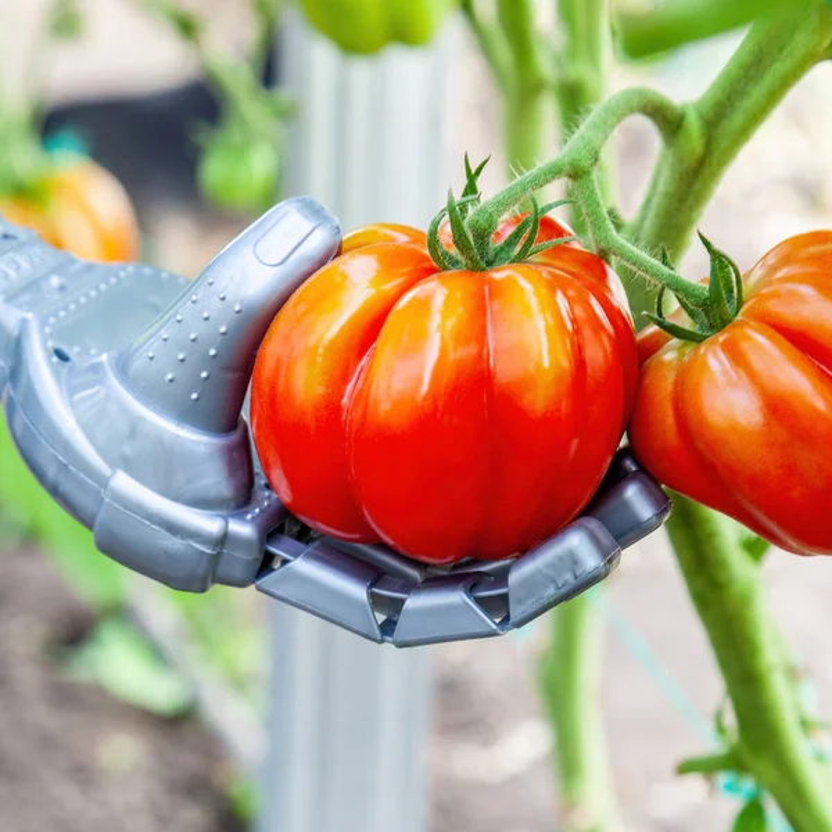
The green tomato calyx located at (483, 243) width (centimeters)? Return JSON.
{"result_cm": 3.3}
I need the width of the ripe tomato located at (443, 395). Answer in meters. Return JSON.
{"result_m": 0.083}
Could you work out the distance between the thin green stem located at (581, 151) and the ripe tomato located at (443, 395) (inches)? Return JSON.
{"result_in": 2.4}
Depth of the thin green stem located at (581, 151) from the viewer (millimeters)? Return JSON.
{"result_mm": 373}
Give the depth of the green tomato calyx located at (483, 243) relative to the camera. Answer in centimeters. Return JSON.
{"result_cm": 38.2}
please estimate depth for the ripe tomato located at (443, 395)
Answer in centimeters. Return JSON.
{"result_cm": 36.9}
